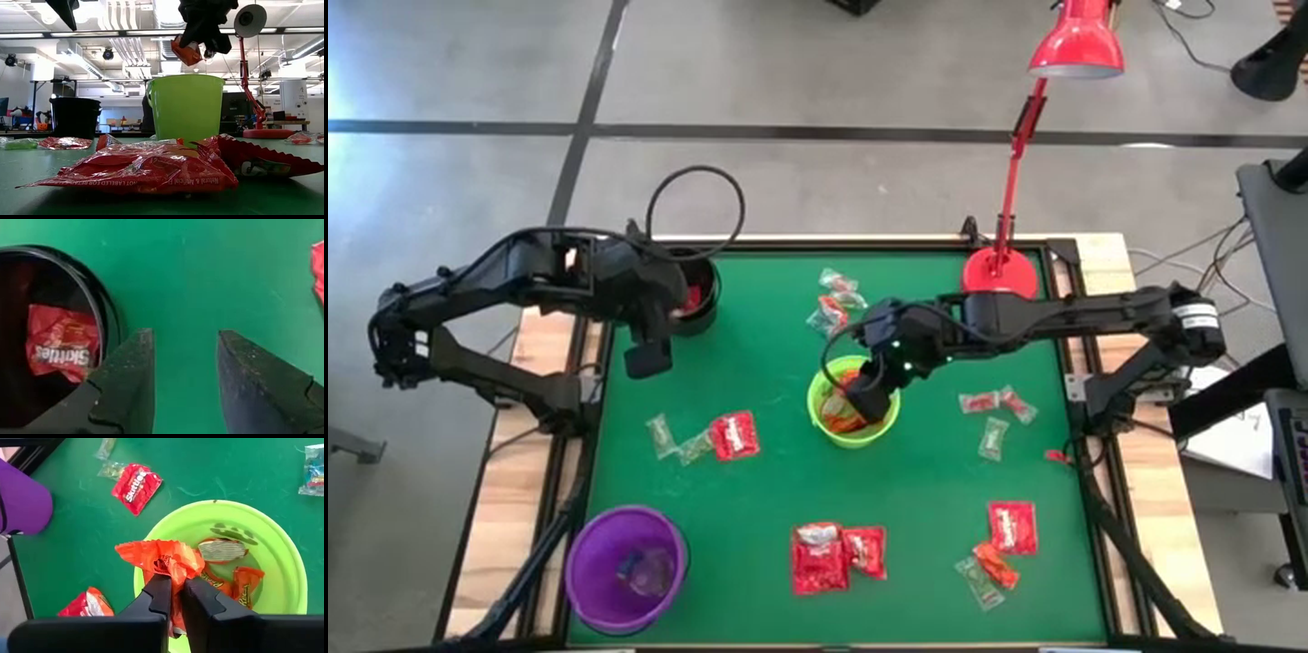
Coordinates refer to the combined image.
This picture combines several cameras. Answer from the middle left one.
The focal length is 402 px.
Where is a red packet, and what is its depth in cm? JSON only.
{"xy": [62, 344], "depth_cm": 39.1}
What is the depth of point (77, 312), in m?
0.396
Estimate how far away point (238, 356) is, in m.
0.087
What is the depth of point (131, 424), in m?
0.064
